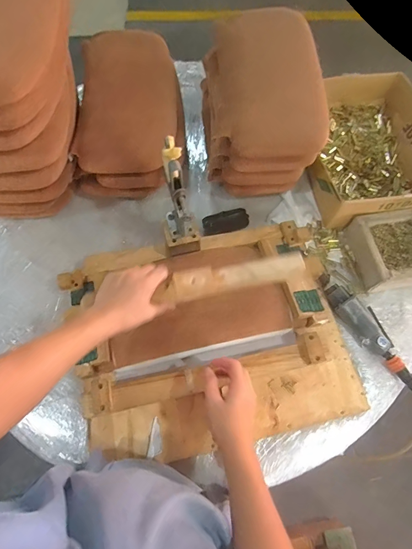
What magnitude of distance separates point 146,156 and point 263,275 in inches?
14.28

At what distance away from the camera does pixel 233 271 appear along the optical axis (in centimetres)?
61.7

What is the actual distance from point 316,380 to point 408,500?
3.315ft

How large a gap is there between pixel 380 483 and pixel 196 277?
1289 millimetres

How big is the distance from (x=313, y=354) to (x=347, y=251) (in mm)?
299

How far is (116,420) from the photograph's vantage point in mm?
647

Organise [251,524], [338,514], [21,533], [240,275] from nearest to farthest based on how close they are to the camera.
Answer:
[21,533] → [251,524] → [240,275] → [338,514]

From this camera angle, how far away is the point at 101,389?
602 millimetres

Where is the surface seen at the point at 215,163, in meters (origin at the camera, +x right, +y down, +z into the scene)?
(0.022, -0.264, 0.802)

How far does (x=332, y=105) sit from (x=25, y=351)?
966mm

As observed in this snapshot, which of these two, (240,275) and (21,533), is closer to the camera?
(21,533)

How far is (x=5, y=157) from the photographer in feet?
2.02

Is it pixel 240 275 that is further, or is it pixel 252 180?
pixel 252 180

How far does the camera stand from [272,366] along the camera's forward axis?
2.234 feet

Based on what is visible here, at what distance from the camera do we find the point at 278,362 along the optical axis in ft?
2.23

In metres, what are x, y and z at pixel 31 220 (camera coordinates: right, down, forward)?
(-0.434, -0.134, 0.831)

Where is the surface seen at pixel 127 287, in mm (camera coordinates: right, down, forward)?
(-127, 22, 547)

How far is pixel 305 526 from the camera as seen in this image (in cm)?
127.0

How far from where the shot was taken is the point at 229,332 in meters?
0.69

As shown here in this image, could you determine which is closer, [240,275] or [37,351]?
[37,351]

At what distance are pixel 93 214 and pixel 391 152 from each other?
82.0 cm

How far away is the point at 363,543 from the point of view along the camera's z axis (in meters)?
1.26

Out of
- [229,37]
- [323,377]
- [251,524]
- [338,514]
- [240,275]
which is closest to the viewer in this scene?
[251,524]
